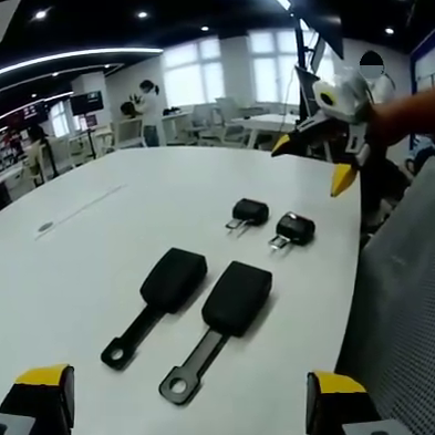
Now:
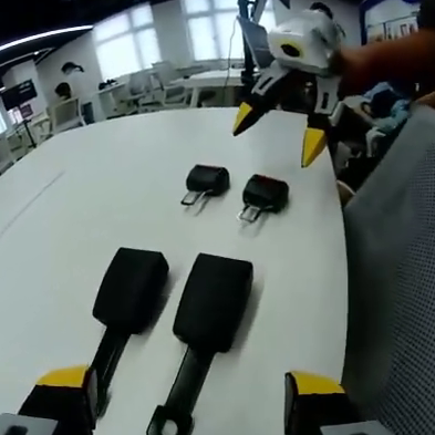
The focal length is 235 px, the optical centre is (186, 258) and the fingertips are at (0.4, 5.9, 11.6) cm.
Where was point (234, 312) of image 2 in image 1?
[251, 304]
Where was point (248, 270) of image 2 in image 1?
[268, 278]
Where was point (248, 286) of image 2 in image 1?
[266, 290]
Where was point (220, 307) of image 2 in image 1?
[241, 298]
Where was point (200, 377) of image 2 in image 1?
[214, 353]
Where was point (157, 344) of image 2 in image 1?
[186, 324]
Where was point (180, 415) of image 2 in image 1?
[191, 378]
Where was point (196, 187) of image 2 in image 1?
[240, 216]
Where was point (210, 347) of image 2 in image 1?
[228, 331]
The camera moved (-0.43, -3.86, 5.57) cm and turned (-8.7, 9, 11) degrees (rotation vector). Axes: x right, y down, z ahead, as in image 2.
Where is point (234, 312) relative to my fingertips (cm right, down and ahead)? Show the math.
Same point in image 1: (251, 304)
Lens distortion: small
With the camera's turn undone = (251, 304) rotated by (8.7, -9, -11) degrees = (216, 258)
Shift in y = 258 − 312 = -54 px
Pixels from centre = 258 − 258 = 0 px
Depth = (focal length × move down − pixels from centre × move ahead) ÷ shift = (235 × (-3.86) − 0 × 5.57) ÷ (-54) = (-907.1 − 0) ÷ (-54) = -907.1 ÷ (-54) = 16.8 cm
Right of the camera ≈ 3.5 cm
Down from the camera ≈ 4.0 cm
Offset = (right, down, depth) − fingertips = (3.5, 4.0, 16.8) − (0.4, 5.9, 11.6) = (3.1, -1.9, 5.2) cm
Between the fingers? no
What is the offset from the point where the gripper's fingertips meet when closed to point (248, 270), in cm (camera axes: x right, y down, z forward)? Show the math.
Same point in image 1: (268, 278)
Lens distortion: small
With the camera's turn undone = (268, 278) rotated by (8.7, -9, -11) degrees = (228, 230)
Shift in y = 230 − 270 = -40 px
Pixels from centre = 230 − 258 = -28 px
Depth = (focal length × move down − pixels from centre × move ahead) ÷ shift = (235 × (-3.86) − (-28) × 5.57) ÷ (-40) = (-907.1 − (-155.96)) ÷ (-40) = -751.14 ÷ (-40) = 18.8 cm
Right of the camera = (x − centre x) × depth ÷ focal length = (248 − 186) × 18.8 ÷ 235 = 5.0 cm
Down from the camera = (y − centre y) × depth ÷ focal length = (270 − 258) × 18.8 ÷ 235 = 1.0 cm
Offset = (right, down, depth) − fingertips = (5.0, 1.0, 18.8) − (0.4, 5.9, 11.6) = (4.6, -4.9, 7.2) cm
Between the fingers? no
